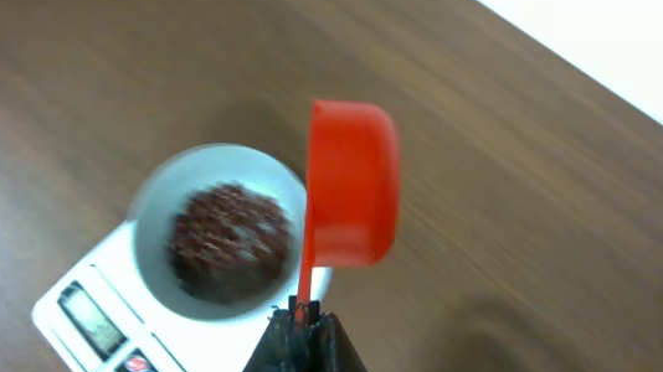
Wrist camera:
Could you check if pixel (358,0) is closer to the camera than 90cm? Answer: yes
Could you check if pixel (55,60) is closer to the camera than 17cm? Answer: no
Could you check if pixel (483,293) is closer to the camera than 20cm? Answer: no
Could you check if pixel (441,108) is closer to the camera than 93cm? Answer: yes
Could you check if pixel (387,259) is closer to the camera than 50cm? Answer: yes
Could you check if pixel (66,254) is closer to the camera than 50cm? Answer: yes
